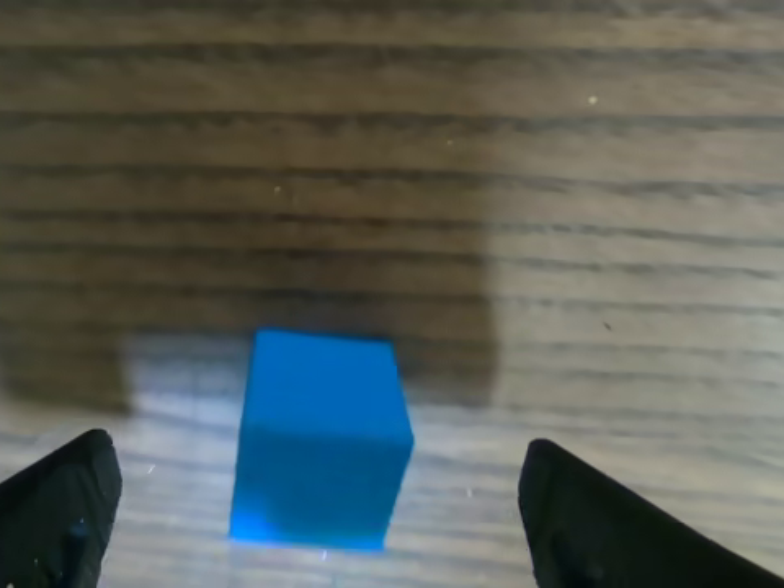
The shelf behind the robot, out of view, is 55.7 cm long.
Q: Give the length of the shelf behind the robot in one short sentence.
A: The shelf behind the robot is 55.7 cm long.
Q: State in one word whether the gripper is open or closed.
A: Open
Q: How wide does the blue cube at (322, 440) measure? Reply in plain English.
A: That'd be about 2.6 cm.
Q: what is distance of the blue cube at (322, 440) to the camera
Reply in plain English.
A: 8.0 cm from the camera.
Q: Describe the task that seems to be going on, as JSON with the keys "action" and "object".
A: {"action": "pick up", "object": "blue block"}
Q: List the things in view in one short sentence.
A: A blue block sits on a wood-grain surface between two dark gripper fingers.
